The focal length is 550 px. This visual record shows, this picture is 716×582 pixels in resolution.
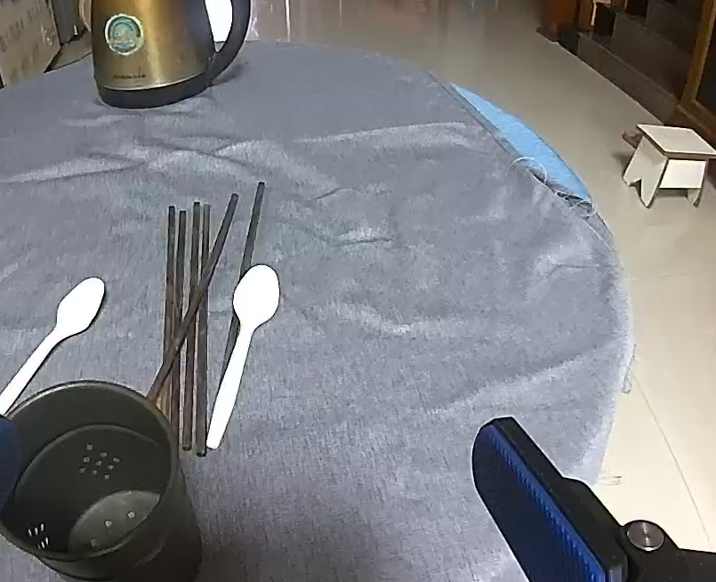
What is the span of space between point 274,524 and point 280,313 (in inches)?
6.02

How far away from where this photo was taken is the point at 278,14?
285.5 cm

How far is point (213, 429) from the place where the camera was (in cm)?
30.4

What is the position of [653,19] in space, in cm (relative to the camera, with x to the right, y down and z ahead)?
(176.6, -145.2, 249.7)

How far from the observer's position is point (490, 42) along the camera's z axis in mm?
2723

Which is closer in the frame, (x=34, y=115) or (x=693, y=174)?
(x=34, y=115)

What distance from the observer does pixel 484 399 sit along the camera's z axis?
33.4 centimetres

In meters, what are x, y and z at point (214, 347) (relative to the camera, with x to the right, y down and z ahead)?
(-0.093, 0.038, 0.348)

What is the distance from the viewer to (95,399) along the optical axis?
20.0 cm

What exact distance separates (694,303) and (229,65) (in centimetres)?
133.3

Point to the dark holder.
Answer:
(100, 507)

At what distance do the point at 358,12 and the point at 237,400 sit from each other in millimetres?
3115

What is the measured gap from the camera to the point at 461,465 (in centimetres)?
30.1

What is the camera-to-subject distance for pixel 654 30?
7.791ft

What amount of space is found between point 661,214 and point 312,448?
5.578 ft

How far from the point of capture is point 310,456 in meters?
0.300

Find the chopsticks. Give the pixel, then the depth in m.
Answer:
(190, 307), 0.369 m

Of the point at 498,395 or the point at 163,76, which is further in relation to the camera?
the point at 163,76

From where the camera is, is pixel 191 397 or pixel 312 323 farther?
pixel 312 323
